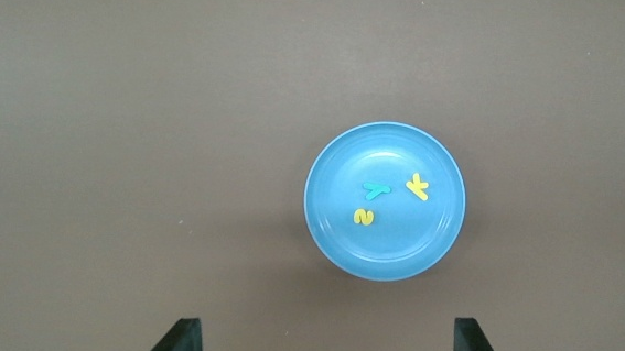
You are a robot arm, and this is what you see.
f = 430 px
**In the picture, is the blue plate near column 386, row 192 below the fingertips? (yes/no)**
no

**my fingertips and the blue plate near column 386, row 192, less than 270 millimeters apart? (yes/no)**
no

